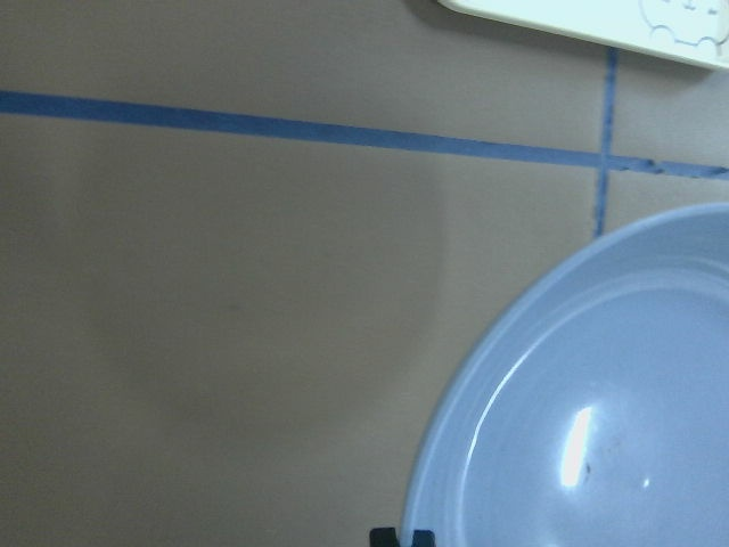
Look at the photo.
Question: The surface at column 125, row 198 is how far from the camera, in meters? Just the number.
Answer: 0.252

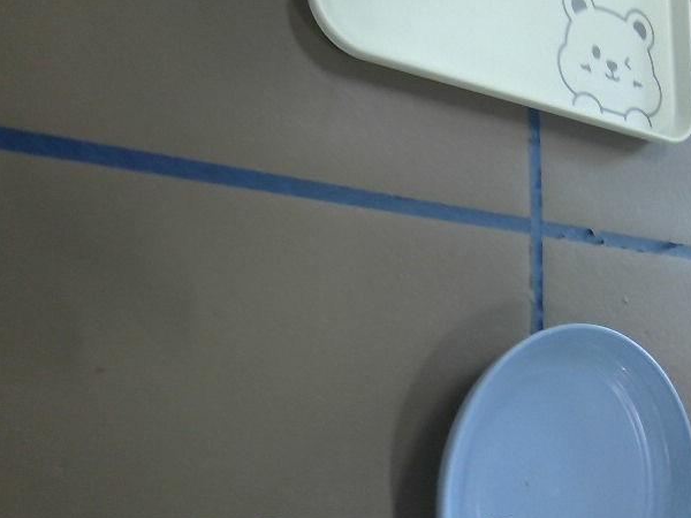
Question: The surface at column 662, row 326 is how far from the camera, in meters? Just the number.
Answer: 0.385

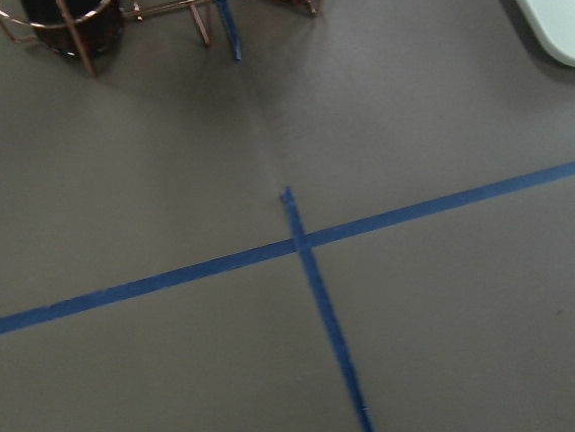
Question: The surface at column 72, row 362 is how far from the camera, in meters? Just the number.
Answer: 0.286

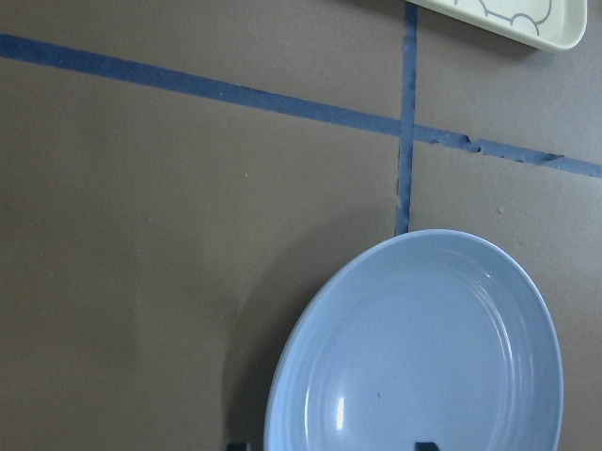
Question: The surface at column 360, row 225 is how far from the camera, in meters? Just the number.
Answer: 0.252

